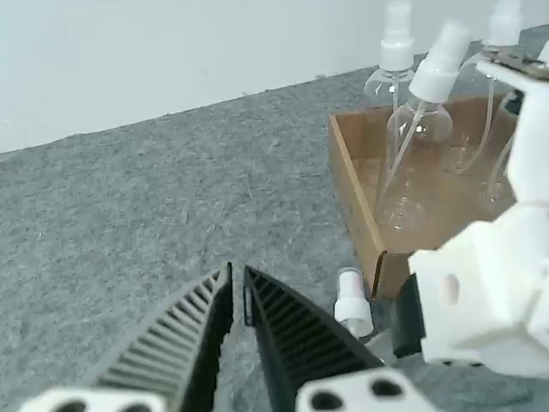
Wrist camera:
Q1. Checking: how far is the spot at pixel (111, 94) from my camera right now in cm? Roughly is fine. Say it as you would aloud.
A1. forty-seven centimetres

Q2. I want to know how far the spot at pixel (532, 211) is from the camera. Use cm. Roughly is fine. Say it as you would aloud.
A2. eleven centimetres

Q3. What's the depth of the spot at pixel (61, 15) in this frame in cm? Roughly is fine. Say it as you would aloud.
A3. forty-one centimetres

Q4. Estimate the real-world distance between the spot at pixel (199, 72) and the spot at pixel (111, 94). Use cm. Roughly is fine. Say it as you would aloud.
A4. eleven centimetres

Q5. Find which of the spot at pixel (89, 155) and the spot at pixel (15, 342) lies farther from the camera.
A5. the spot at pixel (89, 155)

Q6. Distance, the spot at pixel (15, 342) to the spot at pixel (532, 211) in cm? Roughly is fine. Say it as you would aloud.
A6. thirty-two centimetres

